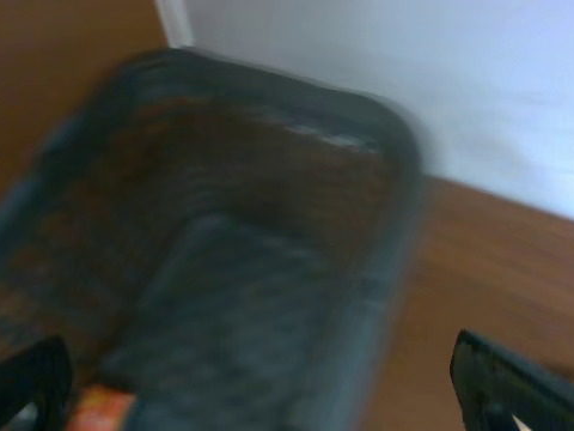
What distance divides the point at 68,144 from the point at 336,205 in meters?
0.266

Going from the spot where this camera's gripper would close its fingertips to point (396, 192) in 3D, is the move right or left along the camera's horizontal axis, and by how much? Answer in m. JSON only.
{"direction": "right", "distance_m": 0.088}

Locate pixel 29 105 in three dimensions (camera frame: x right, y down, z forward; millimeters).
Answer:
(-289, -123, 416)

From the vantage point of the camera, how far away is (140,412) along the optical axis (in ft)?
1.419

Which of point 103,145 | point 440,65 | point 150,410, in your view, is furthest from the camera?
point 440,65

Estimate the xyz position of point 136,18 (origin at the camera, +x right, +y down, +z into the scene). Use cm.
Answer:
(-20.6, -26.9, 51.6)

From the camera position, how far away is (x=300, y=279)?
514 mm

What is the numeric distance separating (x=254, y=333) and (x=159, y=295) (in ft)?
0.443

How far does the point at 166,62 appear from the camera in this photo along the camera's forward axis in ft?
1.162

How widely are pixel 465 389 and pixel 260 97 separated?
307mm

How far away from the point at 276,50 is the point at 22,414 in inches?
23.27

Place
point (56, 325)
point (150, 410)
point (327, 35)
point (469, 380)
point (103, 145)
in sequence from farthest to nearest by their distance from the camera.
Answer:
point (327, 35) → point (150, 410) → point (56, 325) → point (103, 145) → point (469, 380)

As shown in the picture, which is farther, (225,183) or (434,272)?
(434,272)

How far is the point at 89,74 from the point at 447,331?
1.849 feet

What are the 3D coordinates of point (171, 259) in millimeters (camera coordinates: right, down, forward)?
(-157, 59, 516)

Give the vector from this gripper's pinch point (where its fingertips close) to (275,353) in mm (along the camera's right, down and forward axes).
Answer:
(-8, 132, 371)

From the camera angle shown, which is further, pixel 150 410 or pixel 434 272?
pixel 434 272

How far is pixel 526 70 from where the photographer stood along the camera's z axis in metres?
0.457

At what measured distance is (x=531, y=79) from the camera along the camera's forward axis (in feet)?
1.521

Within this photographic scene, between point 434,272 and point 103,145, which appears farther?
point 434,272

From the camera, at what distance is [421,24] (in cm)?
46.5

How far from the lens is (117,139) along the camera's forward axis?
355 millimetres

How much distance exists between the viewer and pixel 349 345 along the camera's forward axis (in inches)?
9.02

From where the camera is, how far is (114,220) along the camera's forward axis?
39.2 cm

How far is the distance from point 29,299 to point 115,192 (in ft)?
0.406

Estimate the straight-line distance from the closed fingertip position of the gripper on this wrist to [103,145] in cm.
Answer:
30.9

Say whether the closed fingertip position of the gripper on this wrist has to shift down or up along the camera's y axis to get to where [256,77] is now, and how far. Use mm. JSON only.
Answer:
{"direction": "up", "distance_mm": 158}
